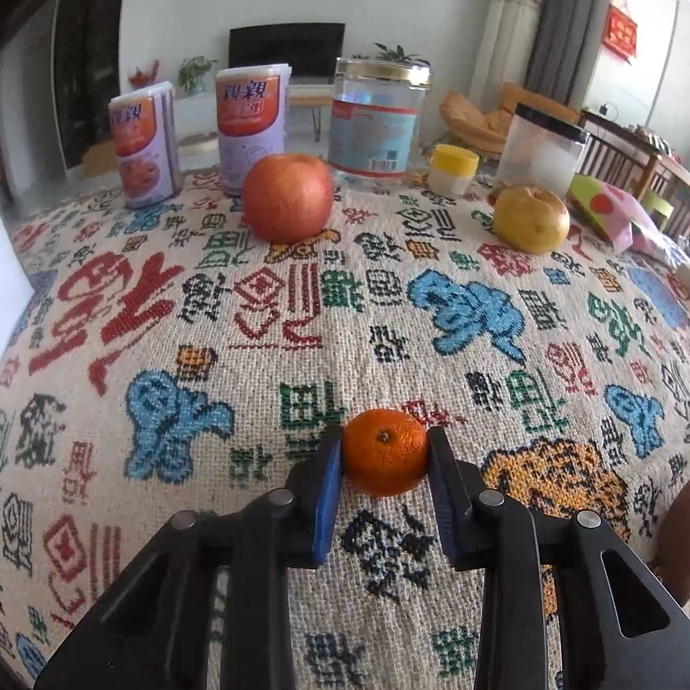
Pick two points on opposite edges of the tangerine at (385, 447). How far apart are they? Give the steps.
Real size ≈ 3.1 cm
Endpoints: (385, 408), (385, 497)
Size in the image = 497 - 408 = 89 px
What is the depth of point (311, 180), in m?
0.185
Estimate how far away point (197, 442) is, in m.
0.116
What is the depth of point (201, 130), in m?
1.794
